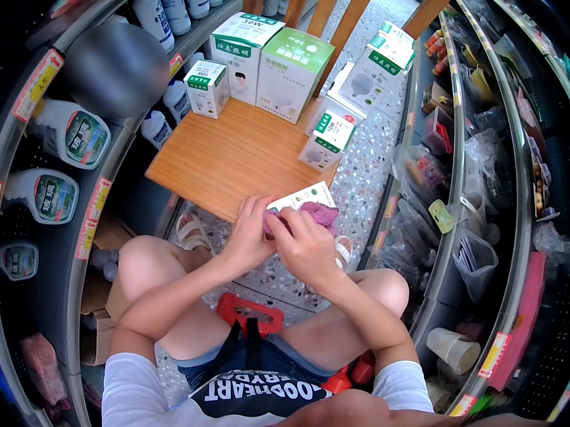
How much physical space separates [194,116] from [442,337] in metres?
0.792

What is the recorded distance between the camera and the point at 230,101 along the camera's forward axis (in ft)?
1.427

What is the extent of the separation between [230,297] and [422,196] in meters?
0.881

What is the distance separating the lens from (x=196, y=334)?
0.385 m

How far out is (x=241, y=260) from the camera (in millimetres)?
315

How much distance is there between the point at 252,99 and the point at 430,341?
75.2cm

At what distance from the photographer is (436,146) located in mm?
827

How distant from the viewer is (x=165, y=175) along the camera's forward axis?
39.4 cm

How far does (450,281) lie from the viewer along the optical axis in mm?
460

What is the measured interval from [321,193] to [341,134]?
0.356 ft

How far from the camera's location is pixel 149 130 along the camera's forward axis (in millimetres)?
492

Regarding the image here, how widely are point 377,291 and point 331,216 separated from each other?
189 mm

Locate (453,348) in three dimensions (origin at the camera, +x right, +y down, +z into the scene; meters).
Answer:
(0.403, 0.321, 0.329)

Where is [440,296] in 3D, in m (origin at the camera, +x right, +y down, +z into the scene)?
(0.417, 0.222, 0.447)

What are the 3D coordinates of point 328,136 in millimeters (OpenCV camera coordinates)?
(69, -125, 334)

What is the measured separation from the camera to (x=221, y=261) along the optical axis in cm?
31.5

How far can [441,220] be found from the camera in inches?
20.58

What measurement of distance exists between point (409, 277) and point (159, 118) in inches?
38.28
